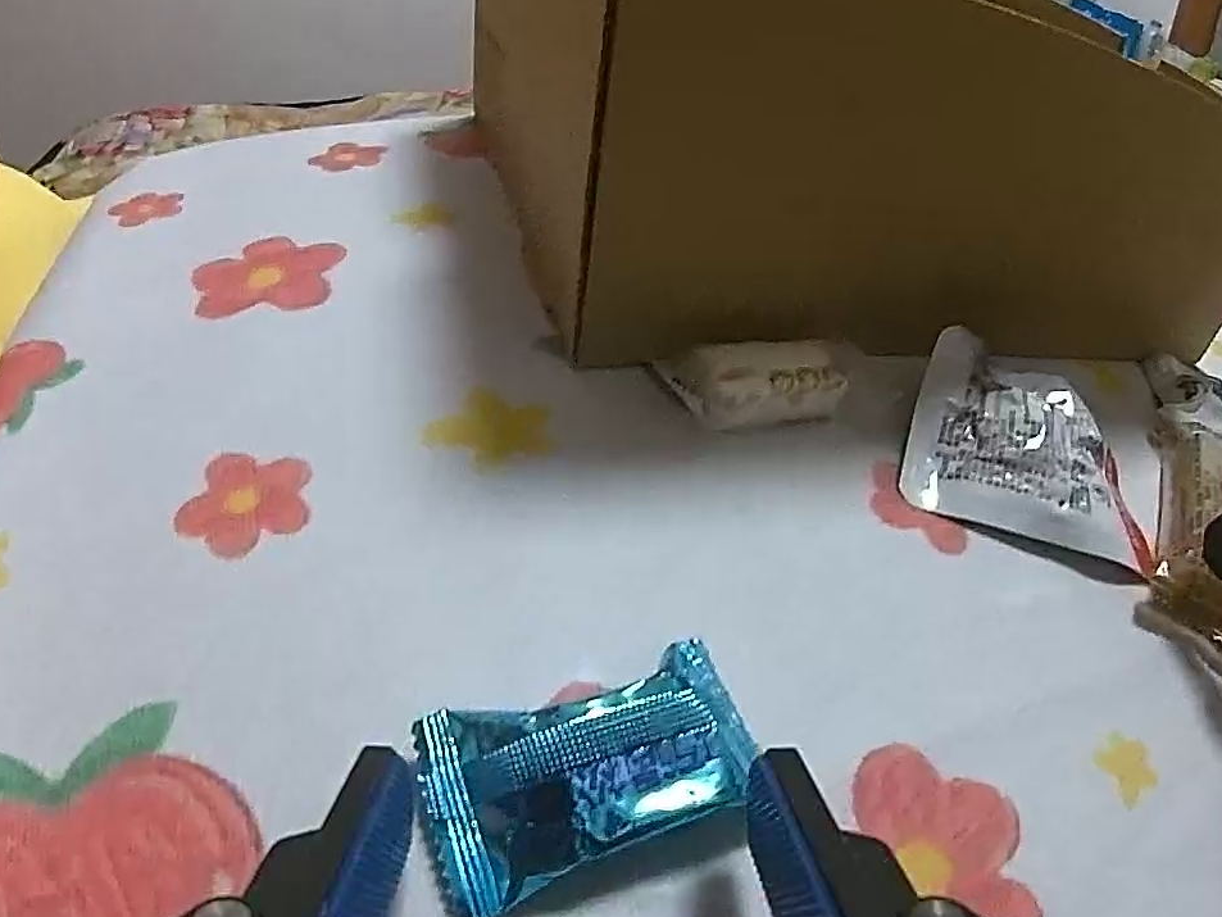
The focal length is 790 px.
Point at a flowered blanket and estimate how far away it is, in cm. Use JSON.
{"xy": [334, 534], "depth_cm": 17.4}
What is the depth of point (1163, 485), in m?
0.21
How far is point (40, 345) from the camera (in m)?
0.21
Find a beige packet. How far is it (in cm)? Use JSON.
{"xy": [763, 380], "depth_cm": 20.3}
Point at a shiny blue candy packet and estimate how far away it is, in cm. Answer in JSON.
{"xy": [584, 797], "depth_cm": 12.7}
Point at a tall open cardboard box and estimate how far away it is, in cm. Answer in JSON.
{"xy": [846, 136], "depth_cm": 16.9}
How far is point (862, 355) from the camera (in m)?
0.24
